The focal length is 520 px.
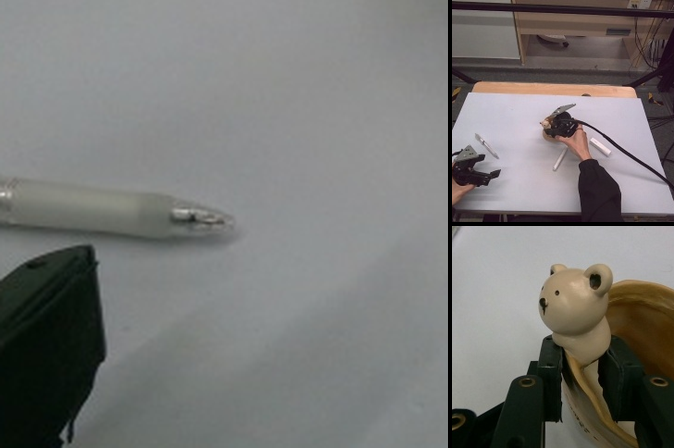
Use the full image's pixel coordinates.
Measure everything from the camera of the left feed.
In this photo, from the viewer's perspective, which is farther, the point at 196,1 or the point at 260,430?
the point at 196,1

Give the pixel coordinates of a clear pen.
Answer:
(3, 201)

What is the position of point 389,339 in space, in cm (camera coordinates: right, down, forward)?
(4.2, 2.9, 12.5)

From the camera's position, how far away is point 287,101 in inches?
6.66

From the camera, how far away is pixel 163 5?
192 millimetres

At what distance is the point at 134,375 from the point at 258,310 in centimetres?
3.3

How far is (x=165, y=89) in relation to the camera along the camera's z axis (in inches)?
6.65

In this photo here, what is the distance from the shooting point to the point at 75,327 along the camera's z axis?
8.2 centimetres

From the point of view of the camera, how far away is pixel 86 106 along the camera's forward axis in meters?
0.164

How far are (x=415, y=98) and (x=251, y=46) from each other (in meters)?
0.060

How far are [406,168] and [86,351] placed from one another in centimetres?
11.2

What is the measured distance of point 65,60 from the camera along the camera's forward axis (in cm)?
17.4

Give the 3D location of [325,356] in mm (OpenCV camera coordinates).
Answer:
(25, 32, 123)

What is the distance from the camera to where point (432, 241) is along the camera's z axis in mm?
141

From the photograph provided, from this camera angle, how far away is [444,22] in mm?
197

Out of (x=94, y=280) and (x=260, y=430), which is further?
(x=260, y=430)

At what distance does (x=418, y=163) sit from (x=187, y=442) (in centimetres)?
10.6

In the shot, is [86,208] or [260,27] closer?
[86,208]
